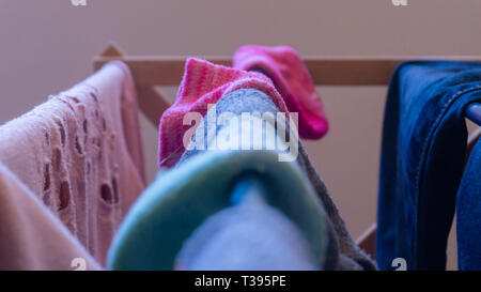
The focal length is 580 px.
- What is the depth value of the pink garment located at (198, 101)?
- 39.0 centimeters
